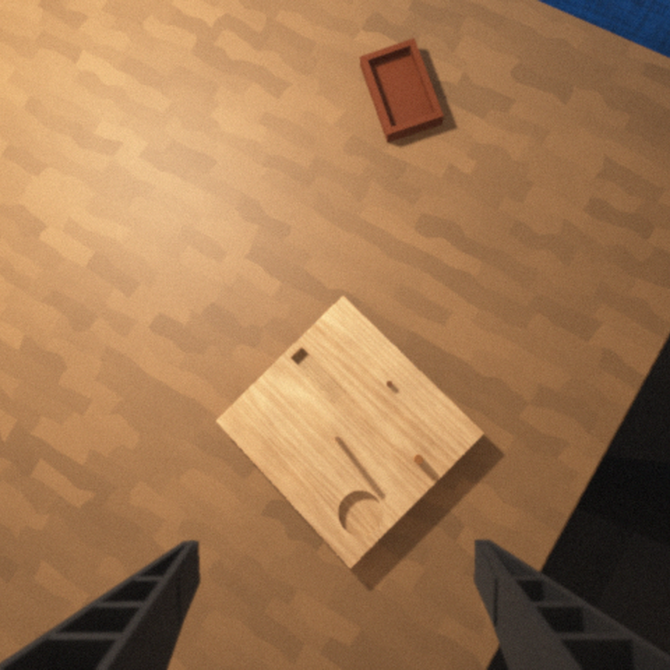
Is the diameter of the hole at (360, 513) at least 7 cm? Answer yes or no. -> no
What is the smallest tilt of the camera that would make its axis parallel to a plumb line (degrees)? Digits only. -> 11
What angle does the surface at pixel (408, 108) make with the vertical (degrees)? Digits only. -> 90
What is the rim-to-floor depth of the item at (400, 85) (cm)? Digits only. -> 1
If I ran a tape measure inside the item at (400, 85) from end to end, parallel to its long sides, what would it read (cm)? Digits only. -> 7
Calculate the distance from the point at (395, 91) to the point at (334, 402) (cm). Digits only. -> 29
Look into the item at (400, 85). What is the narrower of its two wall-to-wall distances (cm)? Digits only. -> 4
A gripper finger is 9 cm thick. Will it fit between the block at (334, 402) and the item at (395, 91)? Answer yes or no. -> yes
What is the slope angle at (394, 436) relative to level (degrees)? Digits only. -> 0
